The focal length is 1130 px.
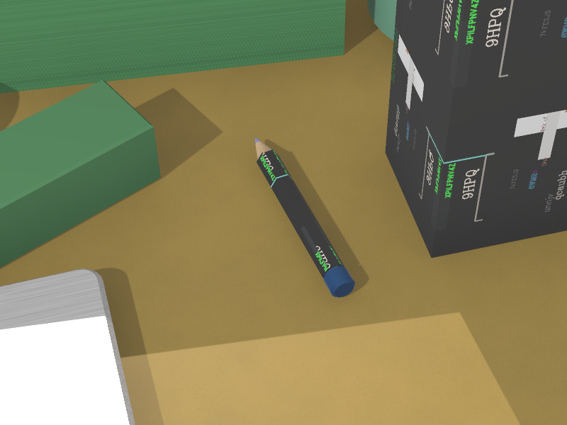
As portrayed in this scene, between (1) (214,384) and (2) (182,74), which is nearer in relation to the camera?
(1) (214,384)

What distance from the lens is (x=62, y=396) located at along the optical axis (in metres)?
0.400

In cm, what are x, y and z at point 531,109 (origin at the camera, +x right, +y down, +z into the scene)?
(8.8, -3.7, 40.5)

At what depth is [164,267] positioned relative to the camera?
0.455 m

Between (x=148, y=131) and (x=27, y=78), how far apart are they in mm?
90

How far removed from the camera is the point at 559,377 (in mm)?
417

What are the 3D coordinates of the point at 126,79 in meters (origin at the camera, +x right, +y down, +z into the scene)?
(-0.073, -0.062, 0.531)

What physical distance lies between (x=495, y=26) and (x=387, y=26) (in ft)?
0.552

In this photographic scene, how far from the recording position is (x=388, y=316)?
1.434ft

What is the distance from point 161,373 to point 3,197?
92 millimetres

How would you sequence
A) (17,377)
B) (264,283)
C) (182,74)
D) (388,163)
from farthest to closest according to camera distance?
(182,74), (388,163), (264,283), (17,377)

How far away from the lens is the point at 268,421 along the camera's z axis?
40.6cm

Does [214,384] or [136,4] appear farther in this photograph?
[136,4]

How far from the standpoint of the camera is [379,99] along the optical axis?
52.0 cm

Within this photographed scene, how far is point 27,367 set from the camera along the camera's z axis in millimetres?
409

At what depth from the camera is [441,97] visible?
0.402 metres

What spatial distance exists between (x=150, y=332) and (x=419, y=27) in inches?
6.00
